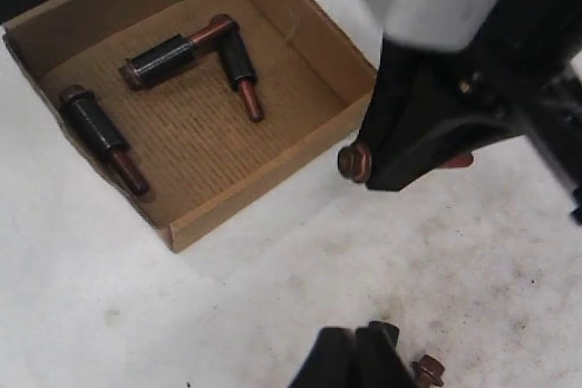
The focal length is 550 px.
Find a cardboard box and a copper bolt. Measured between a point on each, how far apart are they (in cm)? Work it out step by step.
Cardboard box: pixel (209, 161), depth ≈ 33.7 cm
Copper bolt: pixel (428, 370), depth ≈ 30.2 cm
Offset in the image plane ≈ 17.5 cm
Depth offset = 33.7 - 30.2 = 3.5 cm
Total distance = sqrt(offset in the image plane^2 + depth offset^2) = sqrt(17.5^2 + 3.5^2) = 17.8 cm
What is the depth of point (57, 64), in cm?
33.9
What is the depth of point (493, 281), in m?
0.346
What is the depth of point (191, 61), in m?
0.360
